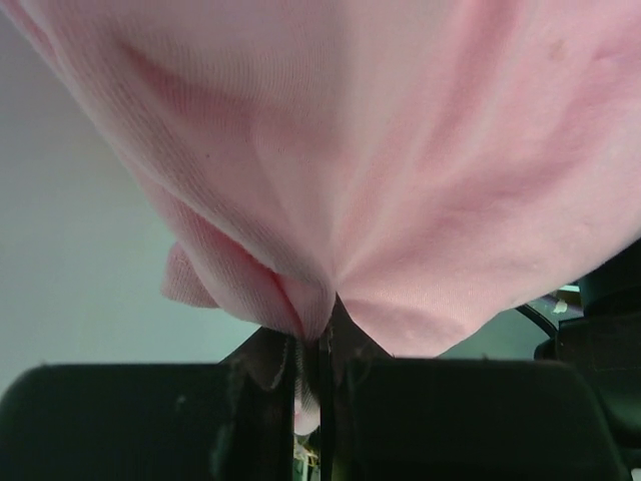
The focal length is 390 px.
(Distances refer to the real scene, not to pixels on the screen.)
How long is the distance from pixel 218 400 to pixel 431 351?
205mm

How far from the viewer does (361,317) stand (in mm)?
195

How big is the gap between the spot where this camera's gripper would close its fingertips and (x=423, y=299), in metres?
0.081

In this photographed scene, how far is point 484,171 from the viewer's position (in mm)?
198

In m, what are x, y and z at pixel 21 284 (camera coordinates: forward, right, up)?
(0.191, -0.147, -0.020)

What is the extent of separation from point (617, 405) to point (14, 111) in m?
0.302

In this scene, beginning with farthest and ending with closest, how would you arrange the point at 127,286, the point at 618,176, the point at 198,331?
the point at 198,331, the point at 127,286, the point at 618,176

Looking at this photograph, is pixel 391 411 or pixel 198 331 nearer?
pixel 391 411

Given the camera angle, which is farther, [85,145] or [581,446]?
[85,145]

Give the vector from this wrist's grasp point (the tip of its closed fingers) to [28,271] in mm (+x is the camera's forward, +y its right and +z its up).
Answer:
(44, -142, 4)

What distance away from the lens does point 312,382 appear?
99mm

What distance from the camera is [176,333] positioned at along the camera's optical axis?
0.316 m

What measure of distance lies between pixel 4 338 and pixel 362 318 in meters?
0.173

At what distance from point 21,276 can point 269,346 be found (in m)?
0.170

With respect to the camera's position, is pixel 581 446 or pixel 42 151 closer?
pixel 581 446

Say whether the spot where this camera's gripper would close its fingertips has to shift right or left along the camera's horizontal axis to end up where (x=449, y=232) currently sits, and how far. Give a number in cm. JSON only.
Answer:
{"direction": "right", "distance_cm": 6.9}

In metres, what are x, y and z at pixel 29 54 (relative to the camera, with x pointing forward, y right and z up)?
(0.180, -0.135, 0.087)

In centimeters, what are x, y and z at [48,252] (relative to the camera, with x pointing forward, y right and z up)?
(20.2, -14.2, -0.5)

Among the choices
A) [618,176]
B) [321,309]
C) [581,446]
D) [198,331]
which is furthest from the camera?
[198,331]

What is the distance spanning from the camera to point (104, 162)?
8.99 inches

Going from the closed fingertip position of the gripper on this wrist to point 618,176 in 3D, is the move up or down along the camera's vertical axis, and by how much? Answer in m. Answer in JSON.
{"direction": "up", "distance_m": 0.048}

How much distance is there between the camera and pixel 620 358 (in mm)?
177

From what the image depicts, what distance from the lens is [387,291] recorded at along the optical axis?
19.6 cm

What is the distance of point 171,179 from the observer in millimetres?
87

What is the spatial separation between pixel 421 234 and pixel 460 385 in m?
0.168

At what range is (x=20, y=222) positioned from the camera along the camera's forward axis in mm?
187

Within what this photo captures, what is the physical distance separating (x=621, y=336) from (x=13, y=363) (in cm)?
29.2
